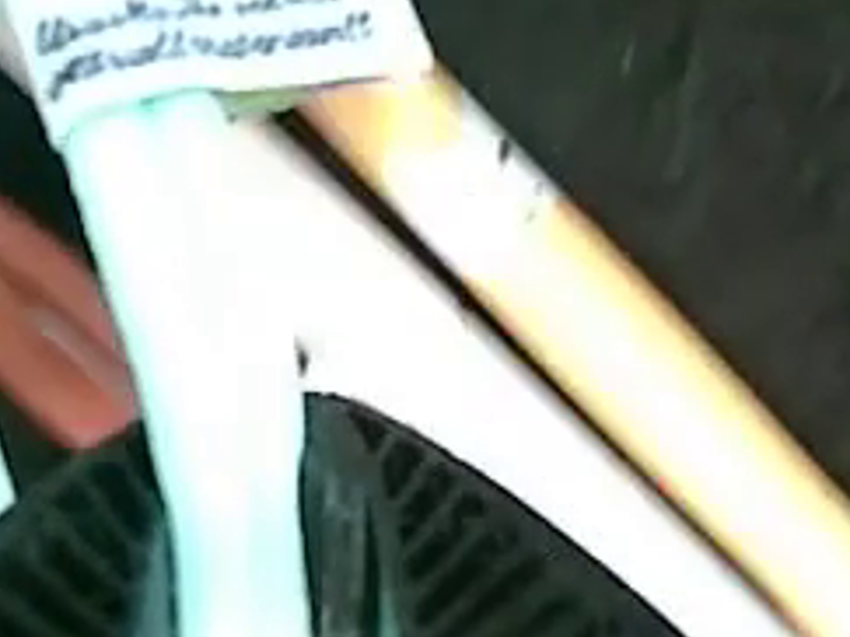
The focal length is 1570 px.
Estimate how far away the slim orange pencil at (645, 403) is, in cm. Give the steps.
True span ≈ 1.4 cm
Edge pixels: (609, 439), (706, 343)
Apparent span = √((706 − 609)² + (439 − 343)²) = 136 px
Distance from the camera = focal length × true span ÷ apparent span = 1570 × 1.4 ÷ 136 = 16.2 cm
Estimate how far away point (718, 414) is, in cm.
15.8
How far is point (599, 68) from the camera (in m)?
0.158
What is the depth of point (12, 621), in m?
0.104
